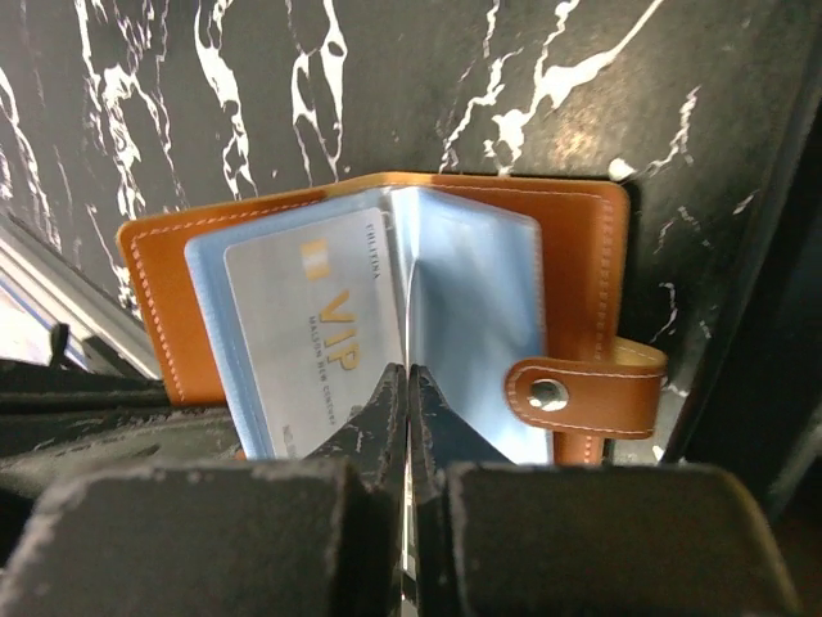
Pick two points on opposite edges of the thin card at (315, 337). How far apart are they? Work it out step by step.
Physical size ≈ 4.8 cm
Opposite edges: (249, 354), (397, 317)
Apparent size = √((397 − 249)² + (354 − 317)²) = 153 px
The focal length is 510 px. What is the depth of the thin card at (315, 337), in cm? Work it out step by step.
Distance = focal length × physical size ÷ apparent size = 510 × 4.8 ÷ 153 = 16.0 cm
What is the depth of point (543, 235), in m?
0.133
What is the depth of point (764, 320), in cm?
8.8
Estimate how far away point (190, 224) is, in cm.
13.1
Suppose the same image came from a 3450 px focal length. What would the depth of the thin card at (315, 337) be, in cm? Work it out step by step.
Distance = focal length × physical size ÷ apparent size = 3450 × 4.8 ÷ 153 = 108.2 cm
